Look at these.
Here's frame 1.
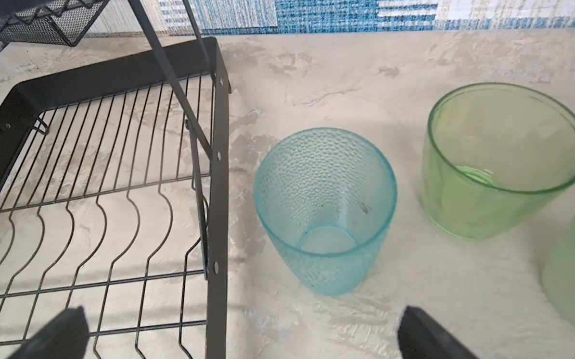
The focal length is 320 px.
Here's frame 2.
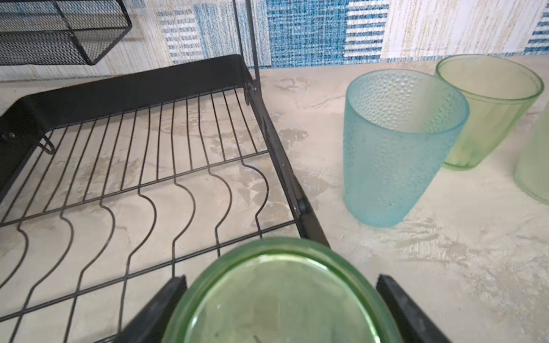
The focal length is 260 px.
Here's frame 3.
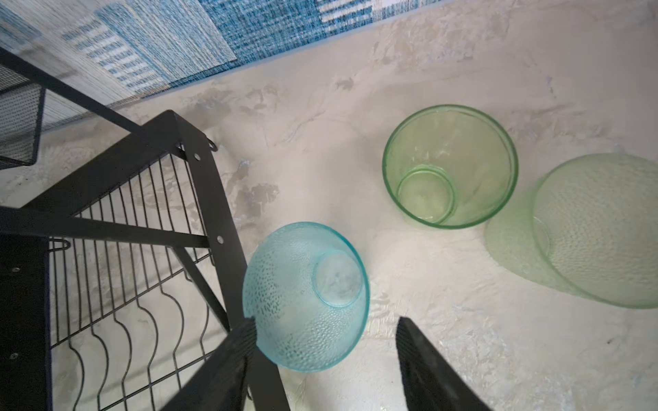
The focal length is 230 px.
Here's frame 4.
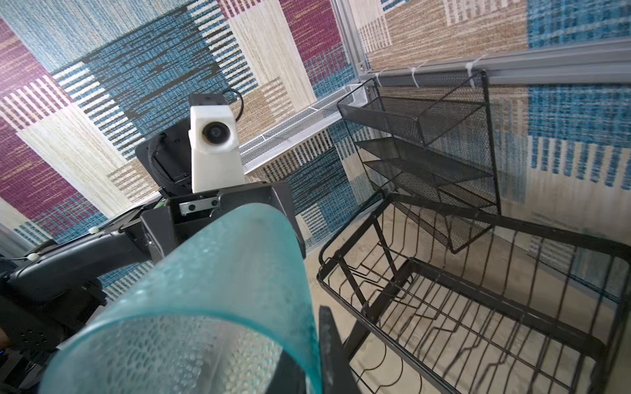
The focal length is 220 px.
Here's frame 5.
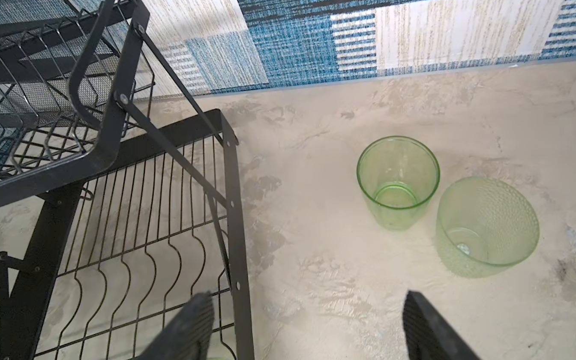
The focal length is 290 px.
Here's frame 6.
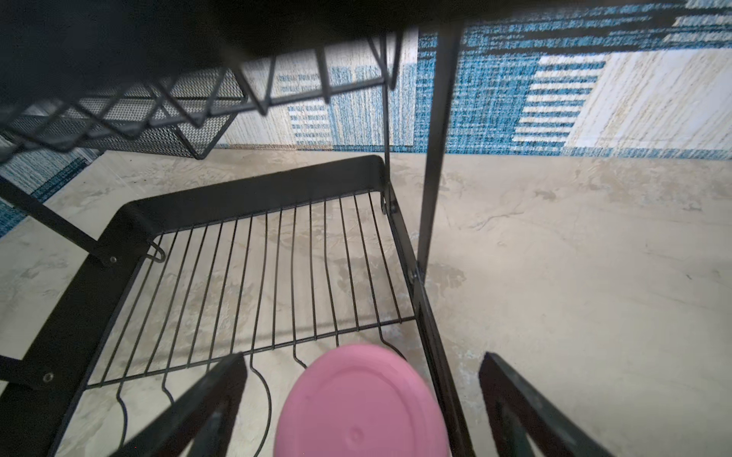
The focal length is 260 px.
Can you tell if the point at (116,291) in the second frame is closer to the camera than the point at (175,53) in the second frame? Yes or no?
Yes

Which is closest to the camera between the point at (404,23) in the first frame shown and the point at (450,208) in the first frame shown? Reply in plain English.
The point at (450,208) in the first frame shown is nearer the lens.

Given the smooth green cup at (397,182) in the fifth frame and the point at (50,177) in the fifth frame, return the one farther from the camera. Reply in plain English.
The smooth green cup at (397,182) in the fifth frame, by depth.

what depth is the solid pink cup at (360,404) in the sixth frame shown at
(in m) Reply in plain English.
I'd say 0.092 m.

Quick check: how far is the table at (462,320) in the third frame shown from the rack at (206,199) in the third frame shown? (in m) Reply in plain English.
They're about 0.269 m apart.

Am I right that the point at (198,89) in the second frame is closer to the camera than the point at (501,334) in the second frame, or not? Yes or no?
No

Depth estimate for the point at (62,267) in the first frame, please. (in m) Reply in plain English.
Around 0.289 m.

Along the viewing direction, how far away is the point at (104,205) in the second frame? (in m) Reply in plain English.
About 0.258 m.

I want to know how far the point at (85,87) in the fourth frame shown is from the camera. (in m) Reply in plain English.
Around 0.509 m.

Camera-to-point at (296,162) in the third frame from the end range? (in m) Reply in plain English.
It's about 0.731 m away.

